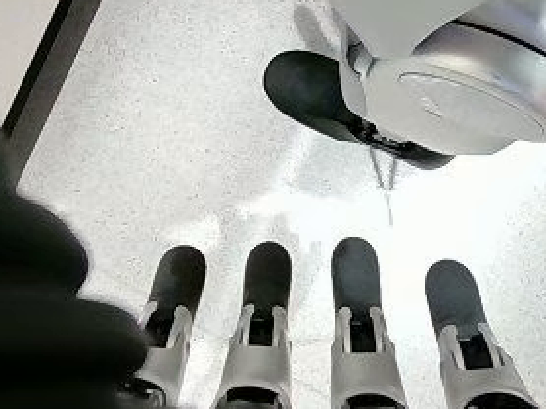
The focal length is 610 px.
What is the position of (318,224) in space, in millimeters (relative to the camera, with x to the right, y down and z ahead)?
(43, 18, 583)

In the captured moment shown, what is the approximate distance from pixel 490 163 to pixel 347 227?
171 mm

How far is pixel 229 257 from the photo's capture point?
587 mm

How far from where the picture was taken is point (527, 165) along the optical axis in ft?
2.051

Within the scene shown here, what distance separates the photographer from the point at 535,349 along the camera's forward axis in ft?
2.116

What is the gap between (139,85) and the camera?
57.3 centimetres

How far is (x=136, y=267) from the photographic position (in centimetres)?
58.7

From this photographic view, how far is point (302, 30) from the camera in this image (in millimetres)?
551

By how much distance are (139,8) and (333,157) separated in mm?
231

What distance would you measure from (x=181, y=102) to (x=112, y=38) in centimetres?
9.2

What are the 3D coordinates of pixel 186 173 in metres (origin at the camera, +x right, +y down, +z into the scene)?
(-0.080, -0.029, 0.572)

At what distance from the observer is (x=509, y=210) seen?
0.632 meters

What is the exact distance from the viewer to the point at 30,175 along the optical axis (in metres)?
0.603

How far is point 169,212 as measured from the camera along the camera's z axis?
1.887 feet

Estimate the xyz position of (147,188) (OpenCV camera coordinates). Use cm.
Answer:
(-11.6, -1.5, 57.6)

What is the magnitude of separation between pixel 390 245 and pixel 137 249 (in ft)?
0.832

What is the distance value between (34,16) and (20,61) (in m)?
0.042
